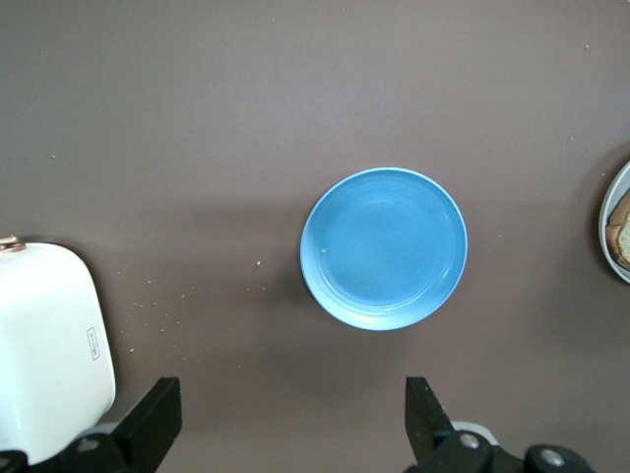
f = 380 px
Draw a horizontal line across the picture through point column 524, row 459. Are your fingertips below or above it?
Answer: Above.
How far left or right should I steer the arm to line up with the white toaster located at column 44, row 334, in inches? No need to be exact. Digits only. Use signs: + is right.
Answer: -10
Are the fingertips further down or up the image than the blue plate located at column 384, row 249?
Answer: Down.
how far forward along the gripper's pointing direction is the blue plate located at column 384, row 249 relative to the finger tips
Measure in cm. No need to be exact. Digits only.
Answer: 31
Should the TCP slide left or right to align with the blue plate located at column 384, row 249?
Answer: right
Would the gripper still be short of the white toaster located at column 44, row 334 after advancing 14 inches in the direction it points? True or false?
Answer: False.
